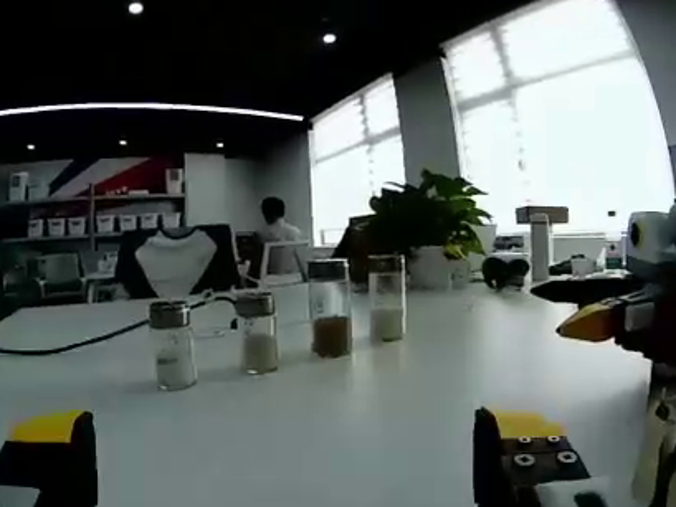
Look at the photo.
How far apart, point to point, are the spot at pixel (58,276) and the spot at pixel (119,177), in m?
approx 1.79 meters
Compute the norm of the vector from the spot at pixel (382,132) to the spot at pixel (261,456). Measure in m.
The distance is about 3.56 meters.
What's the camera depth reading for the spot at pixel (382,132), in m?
That's 3.45 meters.
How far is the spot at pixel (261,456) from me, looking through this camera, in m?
About 0.20 meters from the camera.
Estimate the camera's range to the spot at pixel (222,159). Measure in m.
Approximately 5.19 meters.
